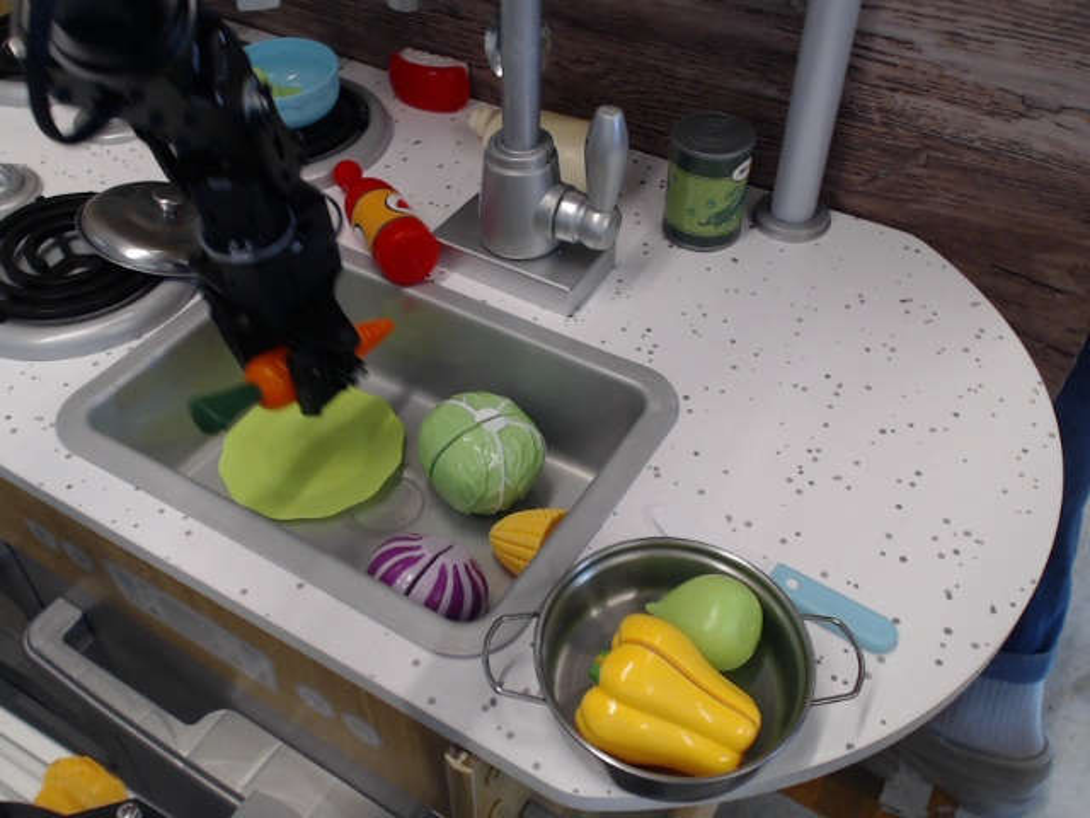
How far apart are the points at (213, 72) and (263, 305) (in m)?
0.128
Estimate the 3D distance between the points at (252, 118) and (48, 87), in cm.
7.1
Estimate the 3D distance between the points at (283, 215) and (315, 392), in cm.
8.9
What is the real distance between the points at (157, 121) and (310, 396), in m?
0.163
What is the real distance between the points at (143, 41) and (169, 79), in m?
0.030
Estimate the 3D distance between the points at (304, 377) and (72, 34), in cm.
20.4
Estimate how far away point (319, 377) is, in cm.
48.7
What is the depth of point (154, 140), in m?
0.395
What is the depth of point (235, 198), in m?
0.417
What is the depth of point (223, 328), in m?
0.501
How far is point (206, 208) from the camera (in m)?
0.423
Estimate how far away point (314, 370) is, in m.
0.480
